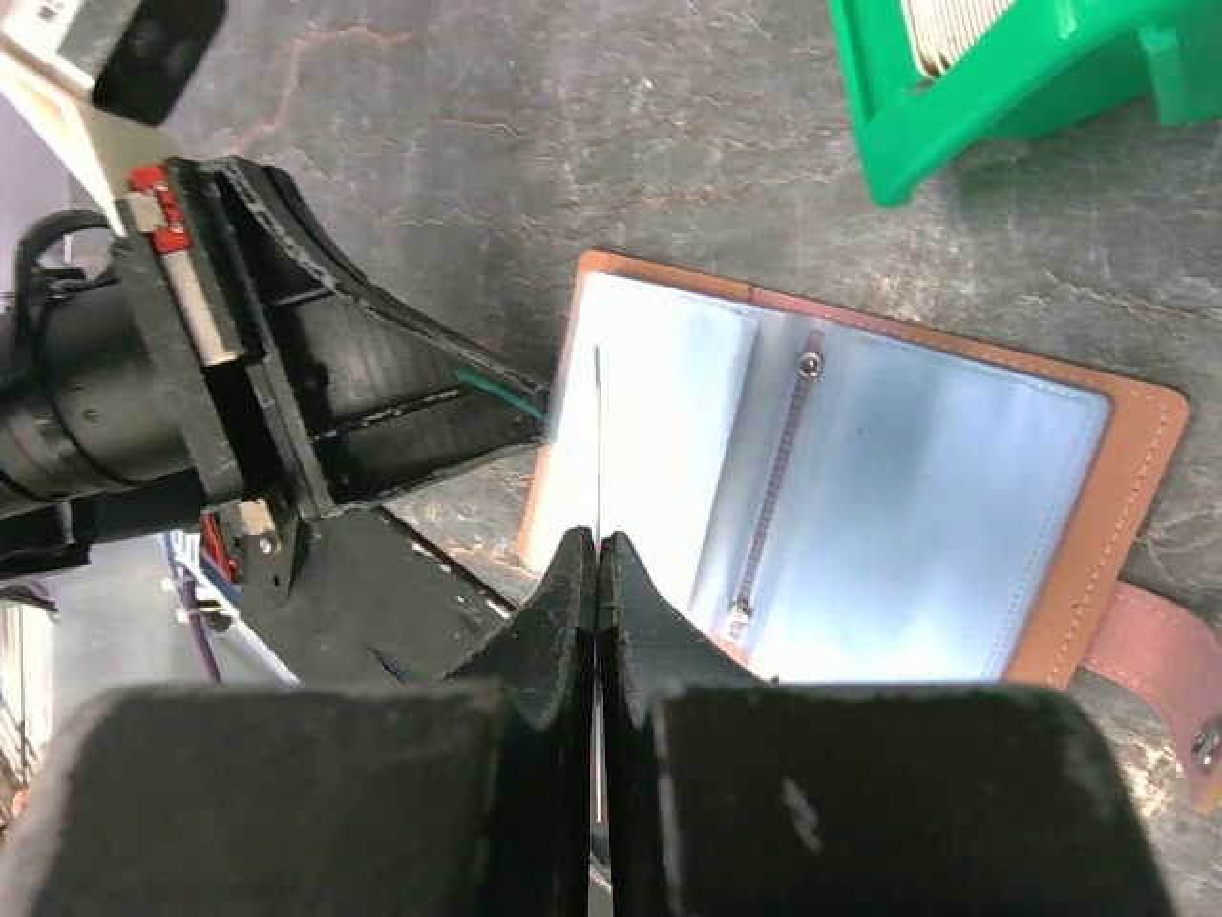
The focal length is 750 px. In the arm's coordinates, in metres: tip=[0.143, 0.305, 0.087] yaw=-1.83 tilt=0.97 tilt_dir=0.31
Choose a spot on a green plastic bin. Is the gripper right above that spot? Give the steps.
Green plastic bin: at (1054, 62)
Where the gripper would land: (770, 497)
Error right in the image ~ 0.076 m
Error up in the image ~ 0.074 m
Image right, in the arm's axes = (cos(yaw), sin(yaw)) = (cos(-1.83), sin(-1.83)) = (-0.256, -0.967)
Image up, in the arm's axes = (-sin(yaw), cos(yaw)) = (0.967, -0.256)
Move = error right * image right + error up * image up = 0.076 * (-0.256, -0.967) + 0.074 * (0.967, -0.256) = (0.052, -0.092) m
New position = tip + move = (0.143, 0.305) + (0.052, -0.092) = (0.195, 0.213) m
Length of the move = sqrt(0.052**2 + (-0.092)**2) = 0.106 m
Lined up (within 0.02 m)? 0.106 >= 0.02, so no
